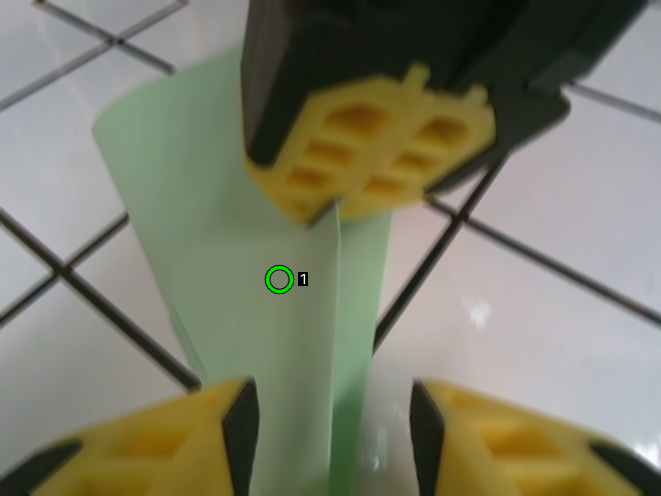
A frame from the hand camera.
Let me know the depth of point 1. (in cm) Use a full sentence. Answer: From the viewpoint of this photo, point 1 is 13.6 centimeters away.
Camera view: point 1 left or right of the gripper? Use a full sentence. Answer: Relative to the gripper, point 1 is on the left.
